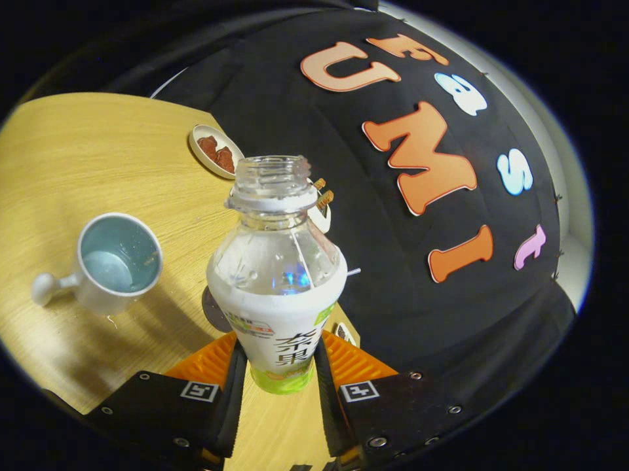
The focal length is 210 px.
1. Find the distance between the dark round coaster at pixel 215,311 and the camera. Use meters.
0.28m.
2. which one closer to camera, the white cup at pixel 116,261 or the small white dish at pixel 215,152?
The white cup.
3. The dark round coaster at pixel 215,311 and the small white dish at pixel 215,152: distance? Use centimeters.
49cm.
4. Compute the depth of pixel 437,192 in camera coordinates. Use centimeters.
60cm.
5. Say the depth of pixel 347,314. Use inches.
31in.
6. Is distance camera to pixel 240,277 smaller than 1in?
Nope.
